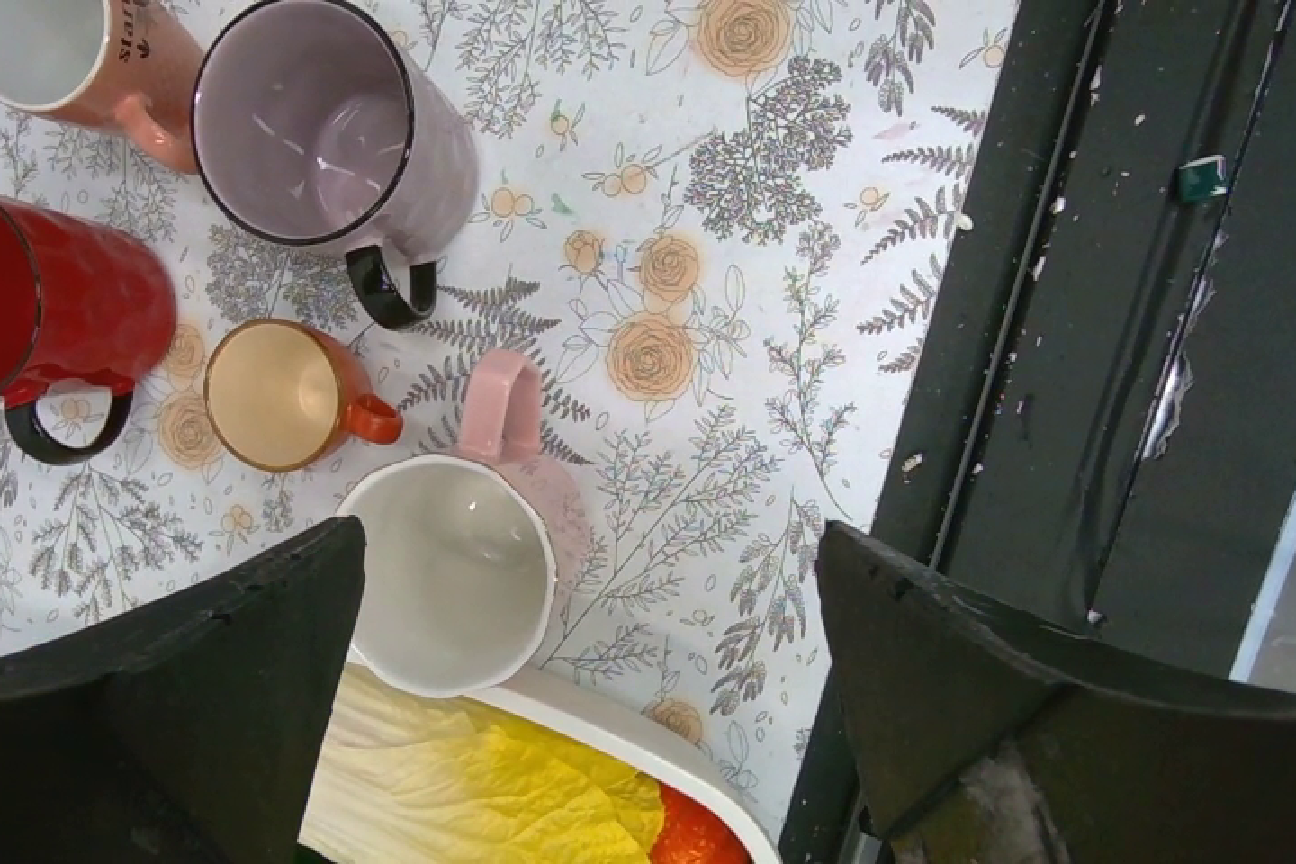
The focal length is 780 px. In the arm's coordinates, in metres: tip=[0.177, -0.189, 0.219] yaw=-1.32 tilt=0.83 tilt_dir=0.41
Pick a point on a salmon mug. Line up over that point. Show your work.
Salmon mug: at (63, 54)
Where the gripper would land: (668, 455)
Offset right in the image ≈ -0.249 m
Offset up in the image ≈ 0.169 m
Image right, in the arm's axes = (cos(yaw), sin(yaw)) = (cos(-1.32), sin(-1.32)) = (0.248, -0.969)
Image up, in the arm's axes = (-sin(yaw), cos(yaw)) = (0.969, 0.248)
Move = offset right * image right + offset up * image up = -0.249 * (0.248, -0.969) + 0.169 * (0.969, 0.248) = (0.102, 0.283) m
Goal = tip + move = (0.177, -0.189) + (0.102, 0.283) = (0.279, 0.094) m
Length of the move = sqrt(0.102^2 + 0.283^2) = 0.301 m
Already lined up (within 0.02 m)? 0.301 >= 0.02, so no
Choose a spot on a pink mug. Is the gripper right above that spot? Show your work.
Pink mug: at (461, 564)
Where the gripper would land: (668, 455)
Offset right in the image ≈ -0.095 m
Offset up in the image ≈ -0.051 m
Image right, in the arm's axes = (cos(yaw), sin(yaw)) = (cos(-1.32), sin(-1.32)) = (0.248, -0.969)
Image up, in the arm's axes = (-sin(yaw), cos(yaw)) = (0.969, 0.248)
Move = offset right * image right + offset up * image up = -0.095 * (0.248, -0.969) + (-0.051) * (0.969, 0.248) = (-0.073, 0.079) m
Goal = tip + move = (0.177, -0.189) + (-0.073, 0.079) = (0.104, -0.110) m
Length of the move = sqrt((-0.073)^2 + 0.079^2) = 0.108 m
Lined up (within 0.02 m)? 0.108 >= 0.02, so no
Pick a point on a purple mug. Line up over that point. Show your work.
Purple mug: at (326, 135)
Where the gripper would land: (668, 455)
Offset right in the image ≈ -0.160 m
Offset up in the image ≈ 0.148 m
Image right, in the arm's axes = (cos(yaw), sin(yaw)) = (cos(-1.32), sin(-1.32)) = (0.248, -0.969)
Image up, in the arm's axes = (-sin(yaw), cos(yaw)) = (0.969, 0.248)
Move = offset right * image right + offset up * image up = -0.160 * (0.248, -0.969) + 0.148 * (0.969, 0.248) = (0.104, 0.192) m
Goal = tip + move = (0.177, -0.189) + (0.104, 0.192) = (0.281, 0.003) m
Length of the move = sqrt(0.104^2 + 0.192^2) = 0.218 m
Already lined up (within 0.02 m)? 0.218 >= 0.02, so no
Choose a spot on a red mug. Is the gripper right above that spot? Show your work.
Red mug: at (0, 287)
Where the gripper would land: (668, 455)
Offset right in the image ≈ -0.319 m
Offset up in the image ≈ 0.079 m
Image right, in the arm's axes = (cos(yaw), sin(yaw)) = (cos(-1.32), sin(-1.32)) = (0.248, -0.969)
Image up, in the arm's axes = (-sin(yaw), cos(yaw)) = (0.969, 0.248)
Move = offset right * image right + offset up * image up = -0.319 * (0.248, -0.969) + 0.079 * (0.969, 0.248) = (-0.003, 0.329) m
Goal = tip + move = (0.177, -0.189) + (-0.003, 0.329) = (0.174, 0.140) m
Length of the move = sqrt((-0.003)^2 + 0.329^2) = 0.329 m
Lined up (within 0.02 m)? 0.329 >= 0.02, so no
